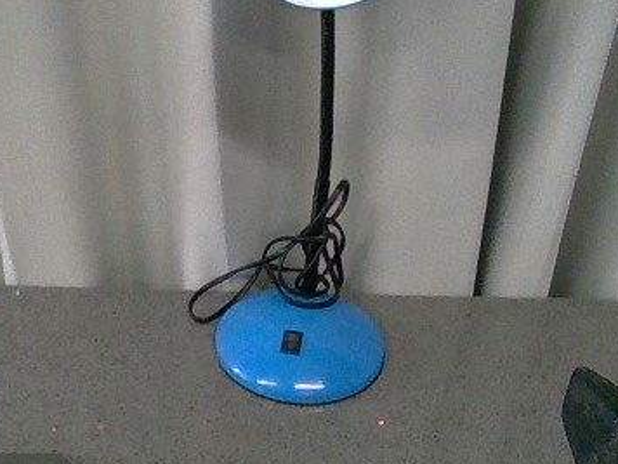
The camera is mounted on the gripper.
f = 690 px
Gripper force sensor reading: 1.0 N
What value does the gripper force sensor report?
1.0 N
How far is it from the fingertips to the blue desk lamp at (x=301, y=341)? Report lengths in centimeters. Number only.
44.0
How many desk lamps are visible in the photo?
There is one desk lamp visible.
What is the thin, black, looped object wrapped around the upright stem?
It is an electrical cord.
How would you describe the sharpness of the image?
Slightly soft and grainy.
